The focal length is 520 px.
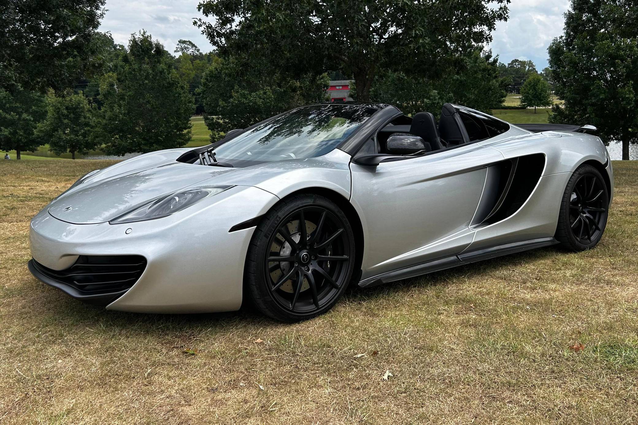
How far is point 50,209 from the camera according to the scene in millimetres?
3258

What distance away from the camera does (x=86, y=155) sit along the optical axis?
174ft

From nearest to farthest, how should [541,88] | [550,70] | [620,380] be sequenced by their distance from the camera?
[620,380] → [550,70] → [541,88]

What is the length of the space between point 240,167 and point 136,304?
43.3 inches

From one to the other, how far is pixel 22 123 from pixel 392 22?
42.1m

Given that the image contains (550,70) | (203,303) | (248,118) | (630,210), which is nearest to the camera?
(203,303)

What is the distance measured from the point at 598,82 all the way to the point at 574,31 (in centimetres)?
581

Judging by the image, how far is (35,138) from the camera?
1770 inches

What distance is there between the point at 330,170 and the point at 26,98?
5228 centimetres

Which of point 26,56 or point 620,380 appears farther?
point 26,56

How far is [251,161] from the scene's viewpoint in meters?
3.44

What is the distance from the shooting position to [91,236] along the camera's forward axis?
2.66m

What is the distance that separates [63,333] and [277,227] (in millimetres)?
1295

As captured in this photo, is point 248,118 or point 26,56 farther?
point 248,118

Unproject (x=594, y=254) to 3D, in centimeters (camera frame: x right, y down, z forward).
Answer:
(229, 35, 432)

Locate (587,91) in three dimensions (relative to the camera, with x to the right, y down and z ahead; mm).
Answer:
(10760, -4836, 20844)

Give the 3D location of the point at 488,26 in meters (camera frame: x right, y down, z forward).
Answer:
(4.69, -5.15, 14.41)

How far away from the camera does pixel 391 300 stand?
3.34 metres

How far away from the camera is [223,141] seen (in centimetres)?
414

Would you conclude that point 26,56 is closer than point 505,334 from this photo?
No

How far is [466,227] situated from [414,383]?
5.41 ft

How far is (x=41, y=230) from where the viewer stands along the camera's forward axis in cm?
295

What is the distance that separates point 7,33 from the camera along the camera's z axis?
14.2 metres
